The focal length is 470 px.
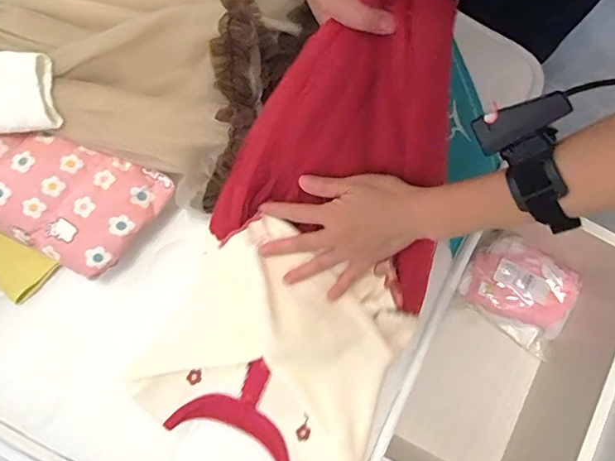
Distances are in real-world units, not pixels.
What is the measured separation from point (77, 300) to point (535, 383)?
0.750 meters

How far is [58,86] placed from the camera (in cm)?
46.2

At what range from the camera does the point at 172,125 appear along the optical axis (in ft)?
1.490

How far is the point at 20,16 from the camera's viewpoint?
47.0 cm

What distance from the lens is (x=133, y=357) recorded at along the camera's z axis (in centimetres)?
51.4

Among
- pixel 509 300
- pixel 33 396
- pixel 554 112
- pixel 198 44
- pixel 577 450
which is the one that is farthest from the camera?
pixel 509 300

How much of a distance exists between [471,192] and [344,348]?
208 mm

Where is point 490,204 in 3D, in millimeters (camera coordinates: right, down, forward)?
(142, -20, 345)

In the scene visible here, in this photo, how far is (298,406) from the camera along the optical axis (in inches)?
18.95

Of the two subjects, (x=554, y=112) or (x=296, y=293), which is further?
(x=296, y=293)

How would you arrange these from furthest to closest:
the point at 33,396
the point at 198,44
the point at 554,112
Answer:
the point at 33,396
the point at 198,44
the point at 554,112

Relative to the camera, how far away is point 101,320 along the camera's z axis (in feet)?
1.730

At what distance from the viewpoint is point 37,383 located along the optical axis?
0.517 metres

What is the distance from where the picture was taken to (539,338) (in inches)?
32.29

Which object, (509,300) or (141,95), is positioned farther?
(509,300)

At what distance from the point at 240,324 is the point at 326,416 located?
0.126 meters

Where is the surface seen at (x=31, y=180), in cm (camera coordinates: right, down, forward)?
(-26.2, -4.9, 47.9)

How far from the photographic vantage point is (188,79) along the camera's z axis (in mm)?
481

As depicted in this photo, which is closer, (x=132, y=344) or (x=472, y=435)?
(x=132, y=344)

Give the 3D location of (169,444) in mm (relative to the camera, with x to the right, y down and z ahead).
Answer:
(-135, 212, 496)

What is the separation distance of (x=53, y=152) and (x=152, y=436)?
0.298 metres

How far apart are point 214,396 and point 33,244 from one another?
23.0 cm

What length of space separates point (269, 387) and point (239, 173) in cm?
21.5
